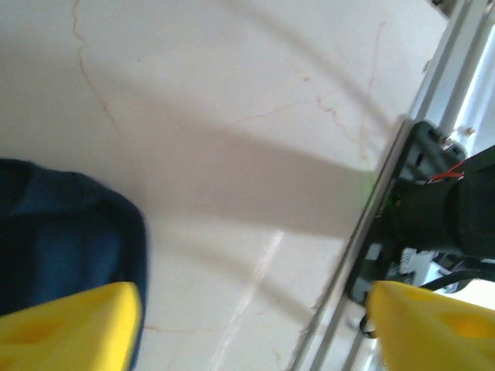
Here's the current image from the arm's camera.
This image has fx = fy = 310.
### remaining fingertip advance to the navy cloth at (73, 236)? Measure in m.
0.11 m in the pointing direction.

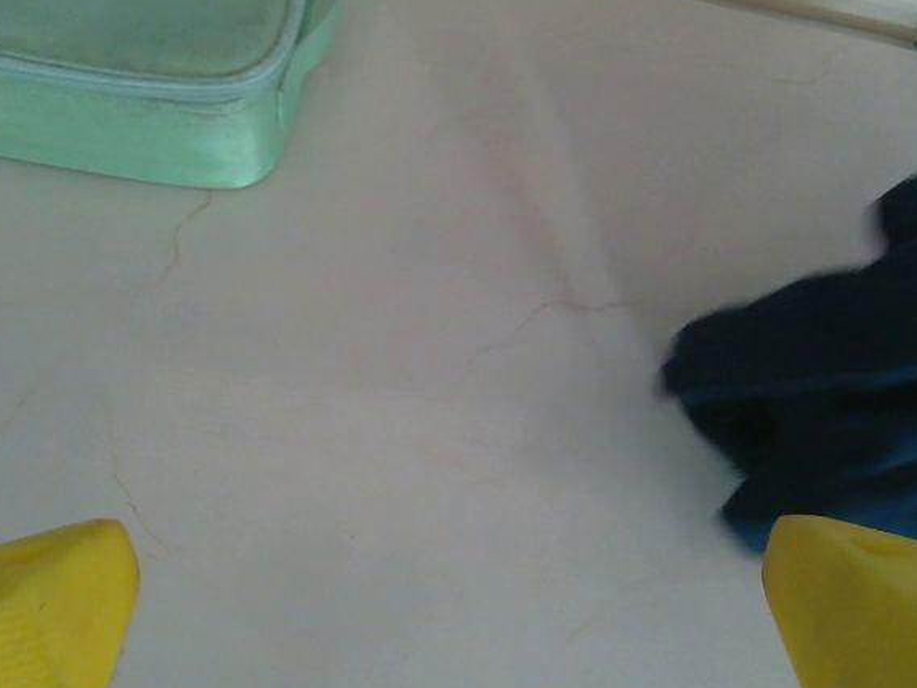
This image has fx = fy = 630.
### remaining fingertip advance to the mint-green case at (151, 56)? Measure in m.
0.26 m in the pointing direction.

